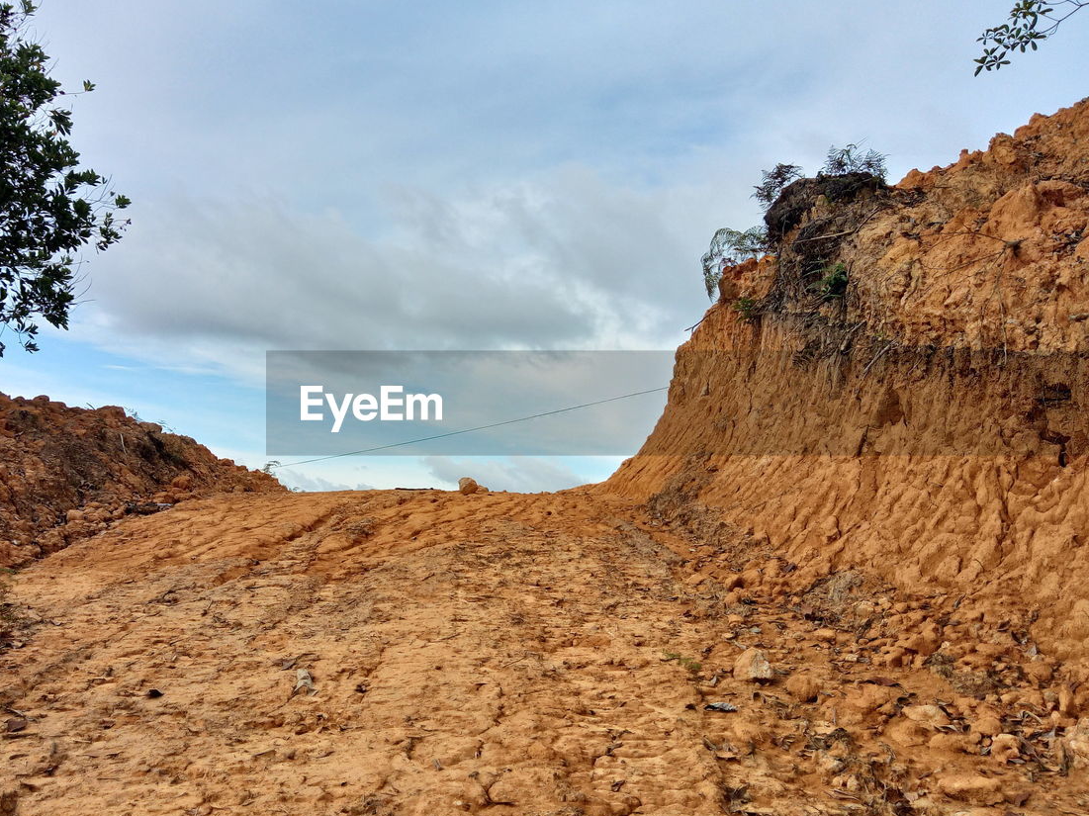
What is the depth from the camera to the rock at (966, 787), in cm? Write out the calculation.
Opposite edges: (937, 785), (1002, 792)
True size across the line of sight ≈ 33.0 cm
Size in the image = √((1002 − 937)² + (792 − 785)²) = 65 px
Focal length ≈ 720 px
Depth = focal length × true size ÷ size in the image = 720 × 33.0 ÷ 65 = 365.5 cm
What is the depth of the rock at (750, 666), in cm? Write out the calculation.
Opposite edges: (732, 671), (773, 671)
True size across the line of sight ≈ 28.4 cm
Size in the image = 773 − 732 = 41 px
Depth = focal length × true size ÷ size in the image = 720 × 28.4 ÷ 41 = 498.7 cm
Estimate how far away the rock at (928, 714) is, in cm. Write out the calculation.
Opposite edges: (905, 716), (947, 716)
True size across the line of sight ≈ 25.3 cm
Size in the image = 947 − 905 = 42 px
Depth = focal length × true size ÷ size in the image = 720 × 25.3 ÷ 42 = 433.7 cm
